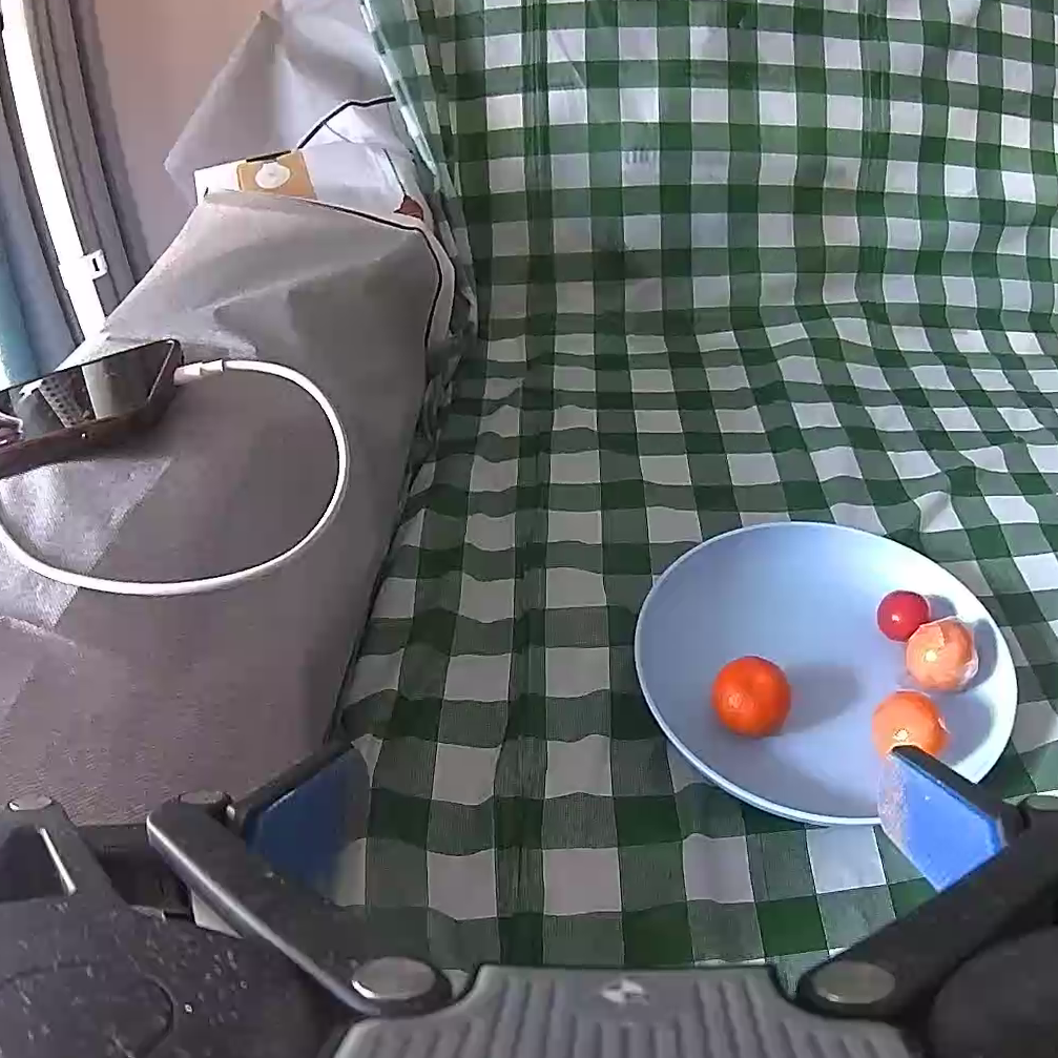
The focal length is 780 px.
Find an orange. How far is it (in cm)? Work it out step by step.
Pixel: (751, 689)
Edges: (713, 683), (789, 708)
Apparent span = sqrt((789 - 713)**2 + (708 - 683)**2) = 80 px
Actual span ~ 3.7 cm
Depth = focal length * actual span / apparent span = 780 * 3.7 / 80 = 36.1 cm
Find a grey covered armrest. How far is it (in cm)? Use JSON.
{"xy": [16, 685], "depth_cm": 18.6}
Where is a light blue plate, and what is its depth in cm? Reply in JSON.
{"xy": [792, 595], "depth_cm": 41.8}
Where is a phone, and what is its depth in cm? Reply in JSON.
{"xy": [62, 414], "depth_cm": 25.9}
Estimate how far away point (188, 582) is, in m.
0.23
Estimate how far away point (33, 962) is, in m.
0.05
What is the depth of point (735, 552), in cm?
42.4
